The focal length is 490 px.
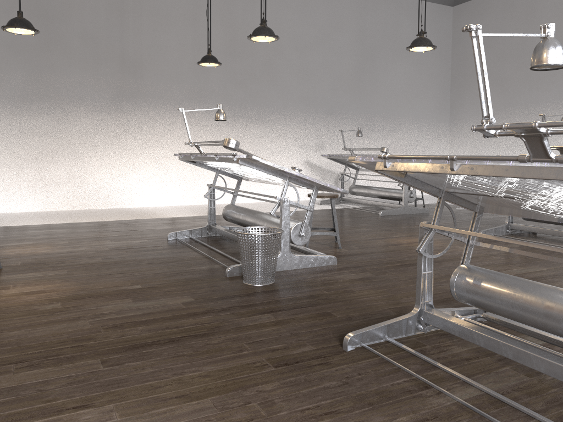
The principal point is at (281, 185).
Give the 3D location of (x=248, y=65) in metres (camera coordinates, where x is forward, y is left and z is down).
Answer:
(9.02, 0.61, -2.22)

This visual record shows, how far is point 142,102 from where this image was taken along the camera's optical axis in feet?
26.8

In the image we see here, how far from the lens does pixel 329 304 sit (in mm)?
2982

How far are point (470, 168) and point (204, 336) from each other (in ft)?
4.98

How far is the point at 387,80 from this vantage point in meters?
10.5

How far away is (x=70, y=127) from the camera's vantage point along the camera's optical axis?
769 centimetres

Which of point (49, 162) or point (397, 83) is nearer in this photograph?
point (49, 162)

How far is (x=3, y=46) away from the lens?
23.6 ft

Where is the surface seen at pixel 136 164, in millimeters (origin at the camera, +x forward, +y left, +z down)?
(8190, 2446, -363)

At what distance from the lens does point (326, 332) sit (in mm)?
2524

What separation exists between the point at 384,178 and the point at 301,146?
7.28 feet

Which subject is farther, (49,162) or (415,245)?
(49,162)

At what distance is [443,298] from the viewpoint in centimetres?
314

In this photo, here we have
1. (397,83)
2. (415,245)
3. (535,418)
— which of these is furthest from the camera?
(397,83)

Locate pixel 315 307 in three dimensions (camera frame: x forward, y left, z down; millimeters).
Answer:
(2916, -203, 734)

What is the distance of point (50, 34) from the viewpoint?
748cm

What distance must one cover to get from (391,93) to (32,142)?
711 centimetres

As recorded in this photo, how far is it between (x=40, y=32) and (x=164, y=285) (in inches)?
228

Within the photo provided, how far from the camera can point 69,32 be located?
7.60m

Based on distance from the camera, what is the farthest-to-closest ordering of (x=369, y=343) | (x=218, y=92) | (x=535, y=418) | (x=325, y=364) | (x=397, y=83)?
(x=397, y=83), (x=218, y=92), (x=369, y=343), (x=325, y=364), (x=535, y=418)

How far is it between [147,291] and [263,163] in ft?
3.92

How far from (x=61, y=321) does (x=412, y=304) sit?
2.04 m

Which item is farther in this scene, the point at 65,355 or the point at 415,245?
the point at 415,245
